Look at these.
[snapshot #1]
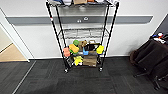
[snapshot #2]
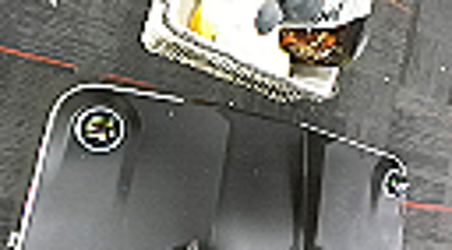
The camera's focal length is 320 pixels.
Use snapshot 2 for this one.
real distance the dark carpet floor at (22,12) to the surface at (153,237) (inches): 19
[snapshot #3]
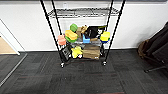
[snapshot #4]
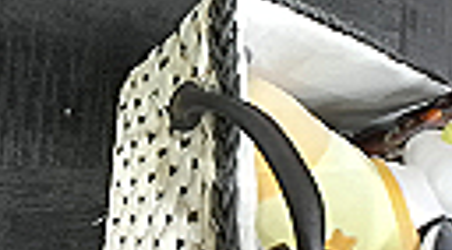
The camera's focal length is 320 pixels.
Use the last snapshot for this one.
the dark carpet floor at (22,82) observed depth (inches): 15
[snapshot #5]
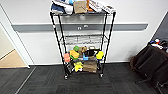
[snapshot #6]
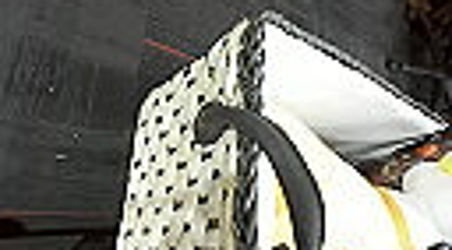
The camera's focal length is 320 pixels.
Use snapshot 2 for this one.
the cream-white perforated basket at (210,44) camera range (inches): 22
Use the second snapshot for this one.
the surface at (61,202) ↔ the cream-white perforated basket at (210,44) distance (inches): 13
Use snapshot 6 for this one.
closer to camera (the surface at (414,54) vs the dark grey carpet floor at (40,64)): dark grey carpet floor at (40,64)
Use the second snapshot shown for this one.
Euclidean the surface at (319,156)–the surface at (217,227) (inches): 9
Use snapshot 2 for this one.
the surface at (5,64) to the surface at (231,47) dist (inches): 16
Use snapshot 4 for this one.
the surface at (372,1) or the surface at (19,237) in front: surface at (19,237)
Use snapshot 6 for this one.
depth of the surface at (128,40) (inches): 32
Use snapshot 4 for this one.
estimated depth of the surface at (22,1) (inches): 15
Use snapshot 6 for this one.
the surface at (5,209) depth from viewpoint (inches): 25
